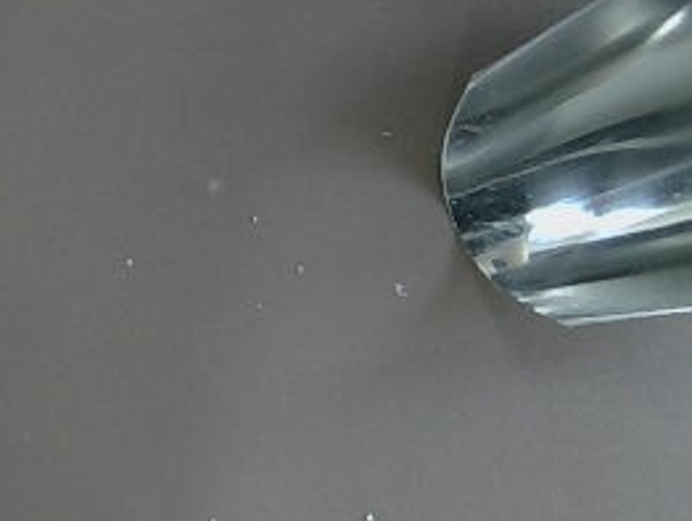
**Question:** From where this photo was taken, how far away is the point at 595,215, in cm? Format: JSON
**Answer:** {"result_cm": 33.5}

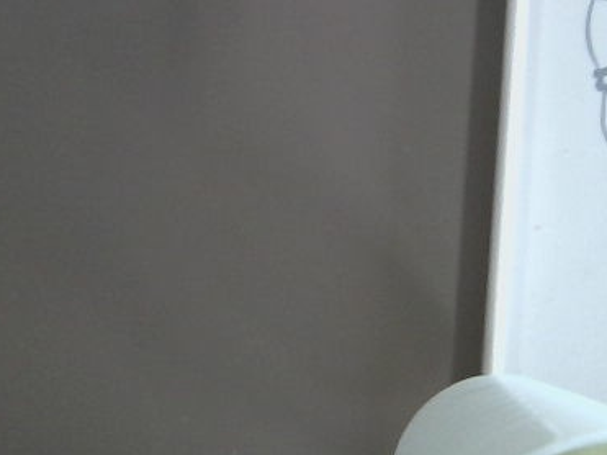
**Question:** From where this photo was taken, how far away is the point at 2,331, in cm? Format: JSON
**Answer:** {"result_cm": 23.7}

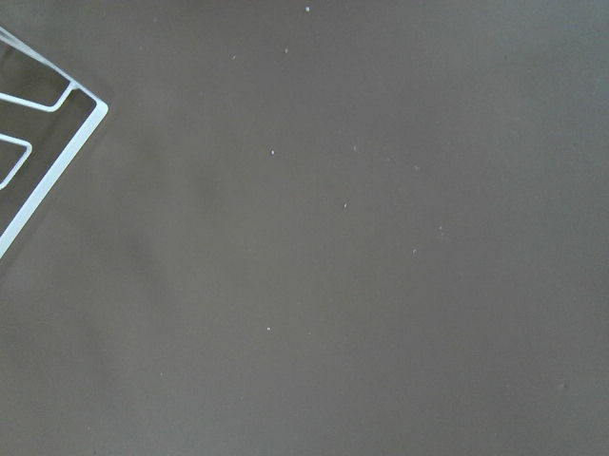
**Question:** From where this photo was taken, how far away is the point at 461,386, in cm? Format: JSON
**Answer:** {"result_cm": 32.3}

